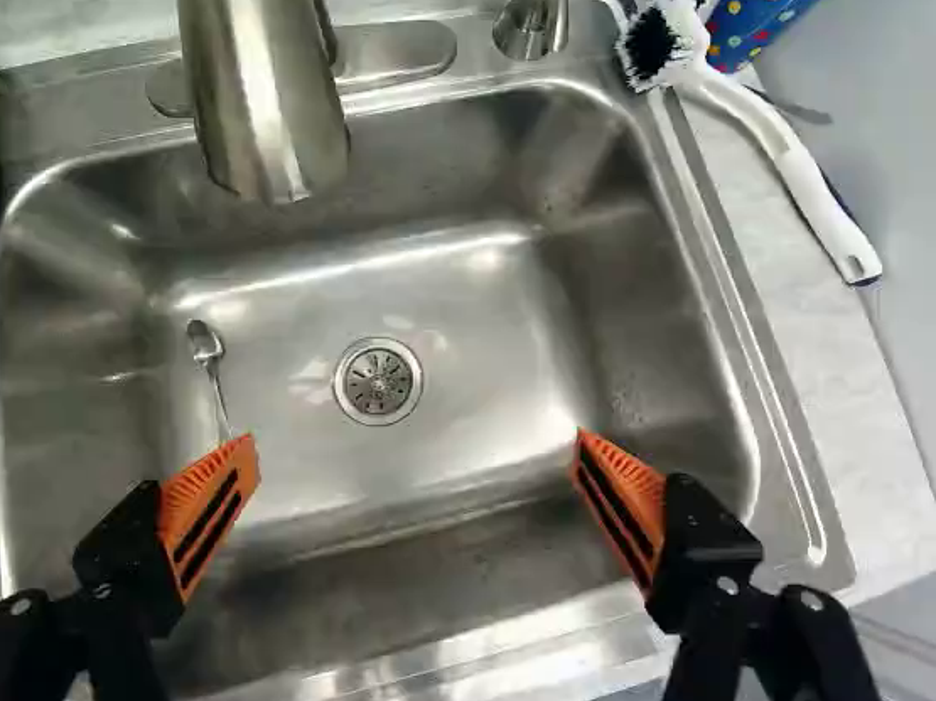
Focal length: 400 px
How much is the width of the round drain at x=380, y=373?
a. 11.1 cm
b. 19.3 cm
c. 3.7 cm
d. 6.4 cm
a
